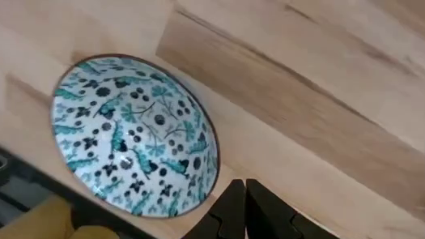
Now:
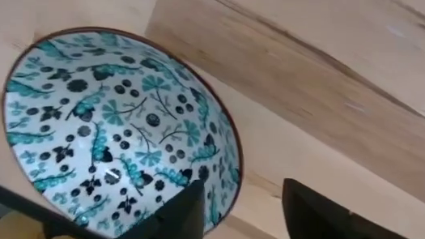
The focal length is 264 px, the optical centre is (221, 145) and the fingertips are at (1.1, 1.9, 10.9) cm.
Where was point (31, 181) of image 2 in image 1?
[66, 162]
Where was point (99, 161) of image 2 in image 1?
[117, 151]
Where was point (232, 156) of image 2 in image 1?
[213, 149]
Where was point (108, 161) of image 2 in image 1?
[124, 151]
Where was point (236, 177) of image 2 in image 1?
[216, 165]
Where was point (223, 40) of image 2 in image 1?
[215, 60]
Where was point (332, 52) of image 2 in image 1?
[299, 70]
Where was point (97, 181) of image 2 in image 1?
[114, 166]
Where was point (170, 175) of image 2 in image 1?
[171, 164]
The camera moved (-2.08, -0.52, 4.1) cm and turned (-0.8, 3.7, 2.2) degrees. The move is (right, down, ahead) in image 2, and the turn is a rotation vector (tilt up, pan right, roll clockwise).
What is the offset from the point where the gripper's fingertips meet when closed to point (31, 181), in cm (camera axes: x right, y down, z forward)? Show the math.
In image 1: (66, 162)
Lens distortion: small
Corrected for the turn = (66, 162) rotated by (0.8, -3.7, -2.2) degrees = (43, 165)
Shift in y = 165 - 181 = -16 px
Pixels from centre = 165 - 145 = 20 px
Depth = (focal length × move down - pixels from centre × move ahead) / shift = (264 × (-0.52) - 20 × 4.1) / (-16) = (-137.28 - 82) / (-16) = -219.28 / (-16) = 13.7 cm
Right of the camera = (x - centre x) × depth / focal length = (31 - 221) × 13.7 / 264 = -9.9 cm
Down from the camera = (y - centre y) × depth / focal length = (181 - 145) × 13.7 / 264 = 1.9 cm
From the fingertips = (right, down, depth) - fingertips = (-9.9, 1.9, 13.7) - (1.1, 1.9, 10.9) = (-11.0, 0.0, 2.8) cm
If I closed now, would that point be between the fingertips? no
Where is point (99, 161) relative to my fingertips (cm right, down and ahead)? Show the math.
In image 1: (117, 151)
Lens distortion: small
Corrected for the turn = (117, 151) rotated by (0.8, -3.7, -2.2) degrees = (97, 152)
Shift in y = 152 - 161 = -9 px, too small to triangulate
Depth by eye ≈ 16.5 cm
Right of the camera = (x - centre x) × depth / focal length = (99 - 221) × 16.5 / 264 = -7.6 cm
Down from the camera = (y - centre y) × depth / focal length = (161 - 145) × 16.5 / 264 = 1.0 cm
From the fingertips = (right, down, depth) - fingertips = (-7.6, 1.0, 16.5) - (1.1, 1.9, 10.9) = (-8.7, -0.9, 5.6) cm
If I closed now, would that point be between the fingertips? no
